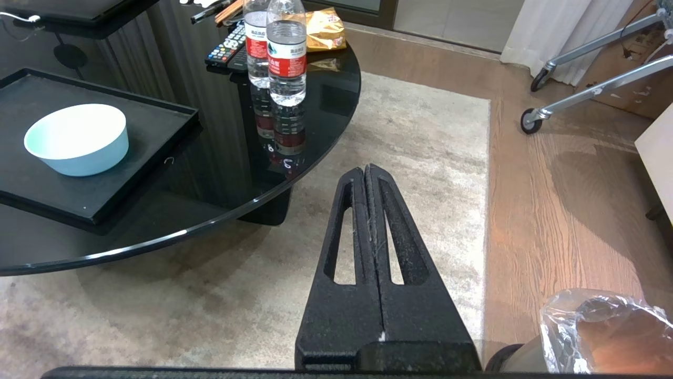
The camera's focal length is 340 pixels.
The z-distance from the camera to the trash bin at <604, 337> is 64 centimetres.
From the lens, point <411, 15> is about 191 centimetres away.
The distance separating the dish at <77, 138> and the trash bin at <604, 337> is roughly 97 centimetres.
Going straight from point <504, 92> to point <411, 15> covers 75 centimetres.
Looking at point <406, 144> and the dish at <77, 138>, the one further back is point <406, 144>.
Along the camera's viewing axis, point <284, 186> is 50 centimetres out.
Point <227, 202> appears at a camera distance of 46 centimetres.
